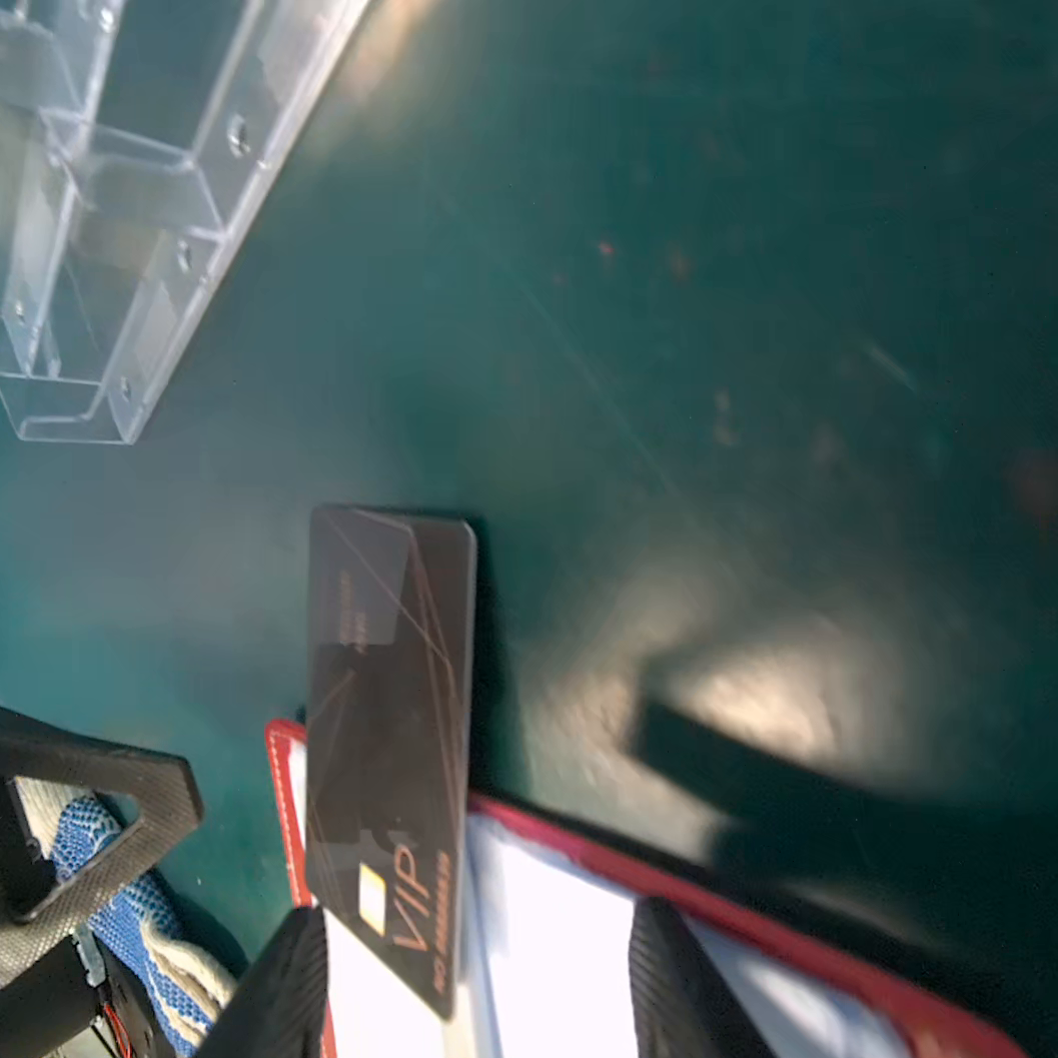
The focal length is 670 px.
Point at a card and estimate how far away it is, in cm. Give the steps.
Pixel: (392, 565)
Endpoints: (382, 961), (394, 514)
Apparent size = √((394 - 382)² + (961 - 514)²) = 447 px
Physical size ≈ 9.1 cm
Depth = focal length · physical size / apparent size = 670 · 9.1 / 447 = 13.6 cm
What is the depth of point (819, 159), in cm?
6.9
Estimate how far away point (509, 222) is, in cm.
9.8
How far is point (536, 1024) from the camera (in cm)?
12.0
